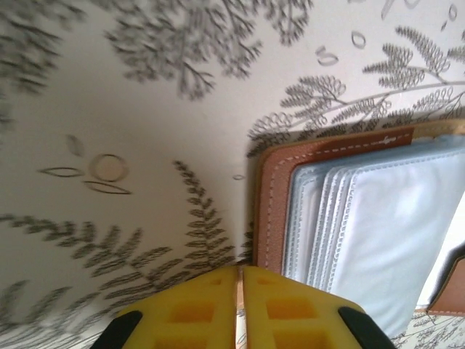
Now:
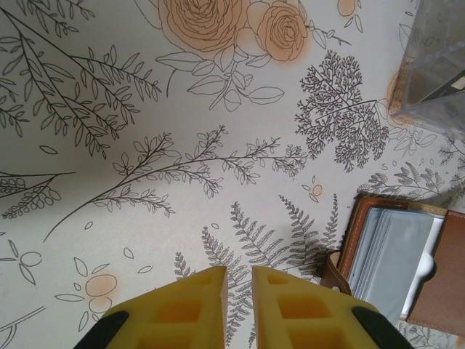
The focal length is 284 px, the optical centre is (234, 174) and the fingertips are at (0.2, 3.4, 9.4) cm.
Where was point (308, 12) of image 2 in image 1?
out of view
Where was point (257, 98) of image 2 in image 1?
out of view
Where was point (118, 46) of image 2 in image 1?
out of view
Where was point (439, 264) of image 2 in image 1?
out of view
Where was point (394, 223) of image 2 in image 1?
[363, 192]
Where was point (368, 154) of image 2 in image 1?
[253, 33]
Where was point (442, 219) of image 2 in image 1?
out of view
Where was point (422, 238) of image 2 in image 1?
[448, 199]
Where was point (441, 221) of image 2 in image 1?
out of view
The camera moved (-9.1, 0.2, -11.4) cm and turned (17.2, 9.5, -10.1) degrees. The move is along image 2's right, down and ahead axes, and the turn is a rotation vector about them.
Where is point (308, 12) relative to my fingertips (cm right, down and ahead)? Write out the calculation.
Same point in image 1: out of view, so can't triangulate
Estimated depth: about 13.9 cm
Right of the camera = (x - centre x) * depth / focal length = (308 - 234) * 13.9 / 284 = 3.6 cm
Down from the camera = (y - centre y) * depth / focal length = (12 - 174) * 13.9 / 284 = -7.9 cm
From the fingertips = (right, down, depth) - fingertips = (3.6, -7.9, 13.9) - (0.2, 3.4, 9.4) = (3.4, -11.3, 4.5) cm
Would closing now pinch that exact spot? no
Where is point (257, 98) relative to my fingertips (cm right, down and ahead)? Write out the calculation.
Same point in image 1: out of view, so can't triangulate
Estimated depth: about 13.8 cm
Right of the camera = (x - centre x) * depth / focal length = (257 - 234) * 13.8 / 284 = 1.1 cm
Down from the camera = (y - centre y) * depth / focal length = (98 - 174) * 13.8 / 284 = -3.7 cm
From the fingertips = (right, down, depth) - fingertips = (1.1, -3.7, 13.8) - (0.2, 3.4, 9.4) = (0.9, -7.1, 4.4) cm
Would closing now pinch that exact spot? no
